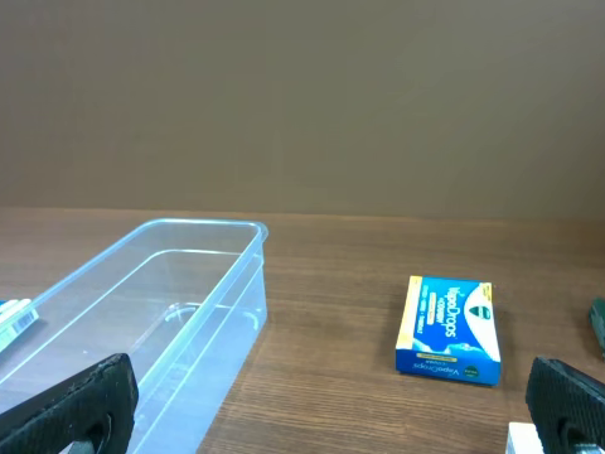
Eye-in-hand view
(1) A crop window starts centred on the image; to move it farther from the container at <160, 303>, should it slide right or left? Answer in JSON.
Solution: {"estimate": "right"}
(2) Does a leftward nudge carry the container at <160, 303> toward the centre or away from the centre of the image? Answer in JSON.
Solution: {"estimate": "away from the centre"}
